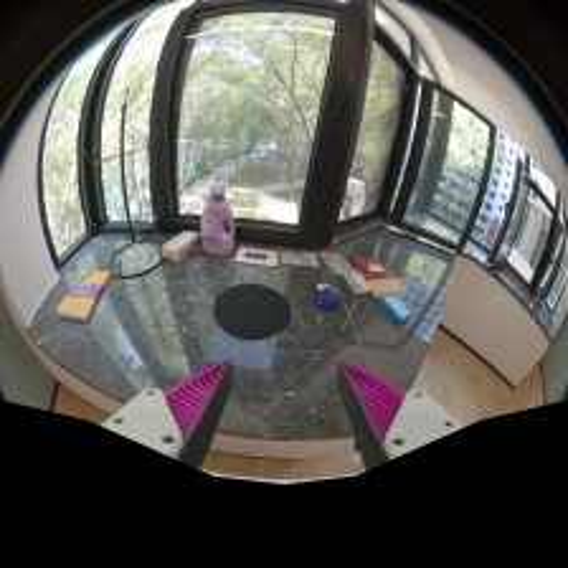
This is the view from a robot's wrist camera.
Query: depth of the white cap at (216, 191)
Result: 26.4 in.
Query: between the surface at (204, 406) and the dark marble-patterned table at (166, 330) which is further from camera
Result: The dark marble-patterned table at (166, 330).
Query: I'd like to know the distance between the round black mouse mat at (252, 310) and the dark marble-patterned table at (166, 330).
Result: 9.8 in.
Query: camera to the surface at (358, 285) longer than camera to the round black mouse mat at (252, 310)?
Result: Yes.
Query: As seen in the photo, which lies farther from the camera: the surface at (335, 452) or the surface at (356, 351)?
Result: The surface at (335, 452).
Query: From the white cap at (216, 191), how far is the small light blue block at (391, 310)?
Result: 27.7 in.
Query: From this vantage point, how far off is the small light blue block at (391, 310)?
Result: 26.6 in.
Query: Could you estimate how far the surface at (308, 107) is from the camera?
Result: 23.2 in.
